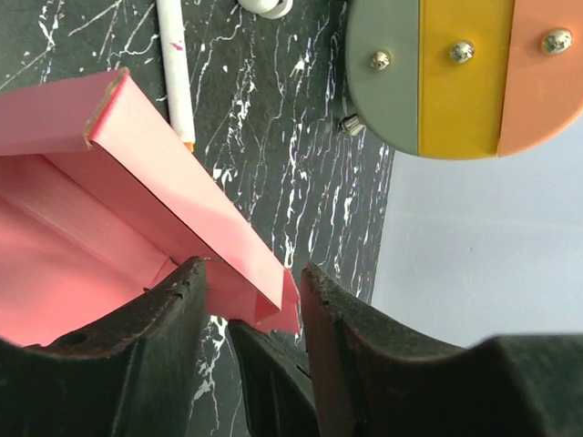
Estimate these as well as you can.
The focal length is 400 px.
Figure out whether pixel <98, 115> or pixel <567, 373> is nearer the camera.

Pixel <567, 373>

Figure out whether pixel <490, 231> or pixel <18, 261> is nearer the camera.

Pixel <18, 261>

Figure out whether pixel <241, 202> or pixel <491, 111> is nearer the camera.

Pixel <241, 202>

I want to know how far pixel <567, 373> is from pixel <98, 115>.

10.1 cm

